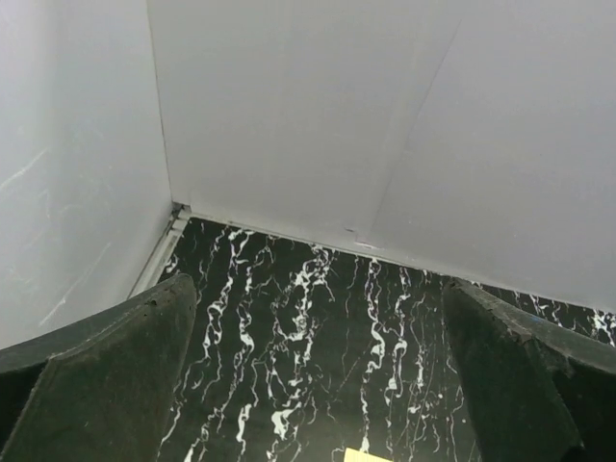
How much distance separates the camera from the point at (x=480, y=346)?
approx. 113 millimetres
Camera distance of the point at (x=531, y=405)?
approx. 85 millimetres
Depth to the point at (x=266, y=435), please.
approx. 582 millimetres
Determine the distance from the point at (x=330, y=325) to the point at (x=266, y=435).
approx. 207 millimetres
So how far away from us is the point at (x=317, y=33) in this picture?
approx. 579 millimetres
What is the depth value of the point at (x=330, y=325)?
approx. 715 millimetres
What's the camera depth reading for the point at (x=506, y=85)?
approx. 580 millimetres
